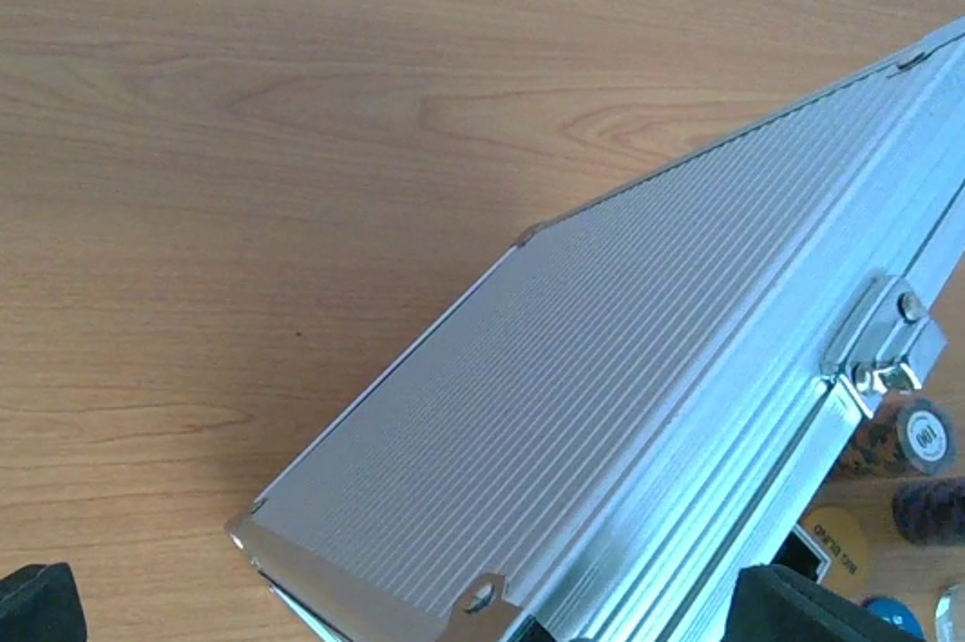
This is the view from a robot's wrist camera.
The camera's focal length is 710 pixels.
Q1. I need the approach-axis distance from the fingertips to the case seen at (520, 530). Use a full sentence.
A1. Counting only the direction the gripper points, the case seen at (520, 530) is ahead of the jaw tips by 2.8 centimetres.

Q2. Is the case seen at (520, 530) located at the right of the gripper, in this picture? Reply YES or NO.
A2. YES

